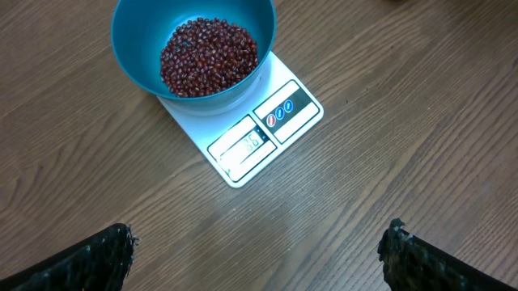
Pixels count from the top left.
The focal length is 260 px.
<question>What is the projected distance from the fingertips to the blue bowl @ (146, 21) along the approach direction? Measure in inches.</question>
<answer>10.5</answer>
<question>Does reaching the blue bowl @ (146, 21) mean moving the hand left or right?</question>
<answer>left</answer>
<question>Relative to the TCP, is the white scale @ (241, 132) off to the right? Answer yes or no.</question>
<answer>no</answer>
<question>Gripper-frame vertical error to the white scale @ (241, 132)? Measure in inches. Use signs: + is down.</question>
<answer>2.2</answer>
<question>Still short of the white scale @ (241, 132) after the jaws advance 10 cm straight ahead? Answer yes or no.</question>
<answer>yes</answer>
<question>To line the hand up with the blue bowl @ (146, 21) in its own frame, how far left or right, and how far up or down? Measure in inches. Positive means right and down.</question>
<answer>[-5.2, -2.7]</answer>
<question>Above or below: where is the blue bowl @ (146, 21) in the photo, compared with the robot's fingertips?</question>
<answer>above</answer>
